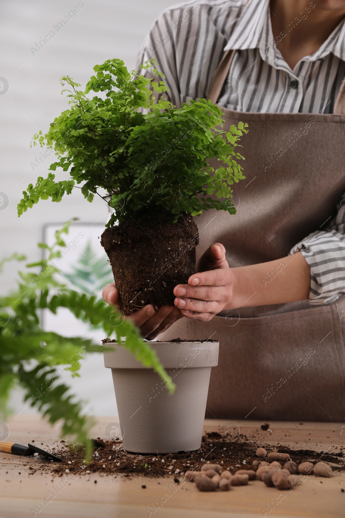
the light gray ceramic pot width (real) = 16 cm
